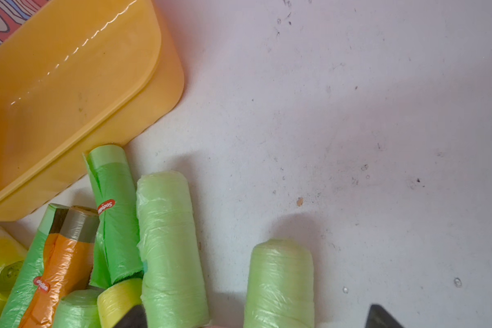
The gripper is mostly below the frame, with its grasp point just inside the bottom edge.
To center on the light green roll at (274,322), the arm must translate right.
The remaining forward travel before the fingers are even with the light green roll at (274,322) is 6.7 centimetres.
